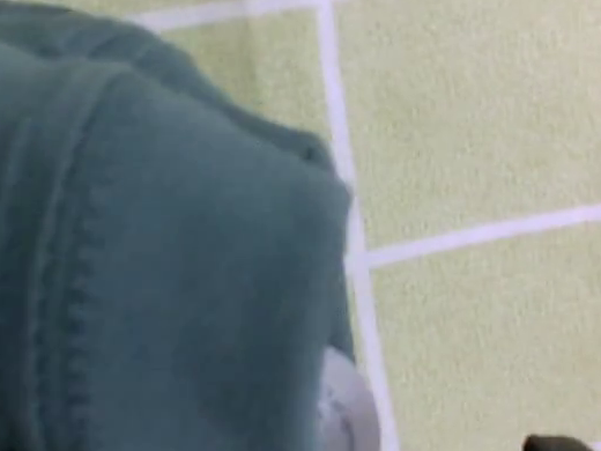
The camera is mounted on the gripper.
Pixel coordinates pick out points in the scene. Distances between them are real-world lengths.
How far is it from point <527, 330> over to point <388, 364>?
0.9 in.
Depth of point <388, 364> from the viewer?
1: 3.3 in
2: 6.4 in
3: 24.3 in
4: 12.4 in
2
distance from camera to point <262, 30>?
1: 5.8 in
2: 3.6 in
1
quick q: point <465, 35> under 9 in from the cam?
1: No
2: Yes
2
